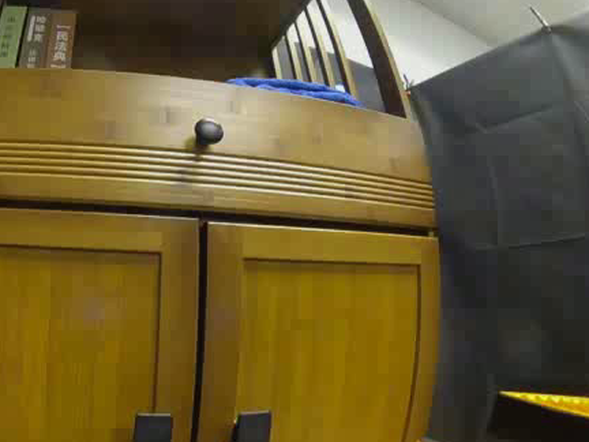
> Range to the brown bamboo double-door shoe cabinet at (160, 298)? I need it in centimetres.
I'd say 35.0 centimetres.
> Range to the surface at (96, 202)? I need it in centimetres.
I'd say 33.5 centimetres.
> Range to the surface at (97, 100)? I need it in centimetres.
I'd say 36.2 centimetres.
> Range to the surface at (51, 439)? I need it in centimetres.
I'd say 28.0 centimetres.
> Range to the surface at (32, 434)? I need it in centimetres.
I'd say 27.3 centimetres.
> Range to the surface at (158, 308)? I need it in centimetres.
I'd say 34.8 centimetres.
